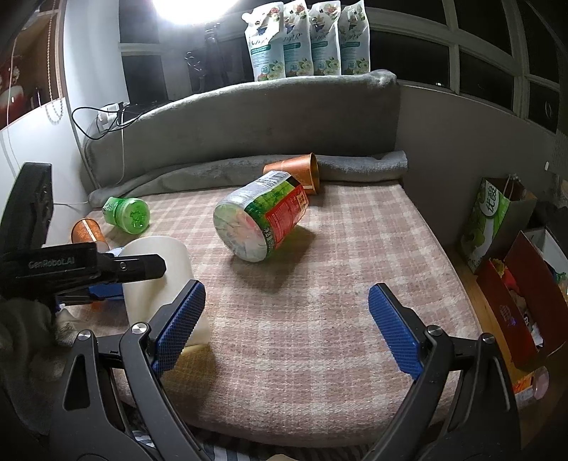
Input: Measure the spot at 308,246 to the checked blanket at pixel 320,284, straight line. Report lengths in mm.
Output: 60 mm.
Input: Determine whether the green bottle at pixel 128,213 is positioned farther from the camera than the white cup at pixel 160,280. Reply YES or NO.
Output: YES.
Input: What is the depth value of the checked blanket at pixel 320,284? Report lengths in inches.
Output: 8.6 in.
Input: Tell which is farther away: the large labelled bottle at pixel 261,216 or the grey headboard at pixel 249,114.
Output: The grey headboard.
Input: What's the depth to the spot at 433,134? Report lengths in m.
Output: 0.349 m.
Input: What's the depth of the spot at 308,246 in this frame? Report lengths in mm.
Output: 268 mm.
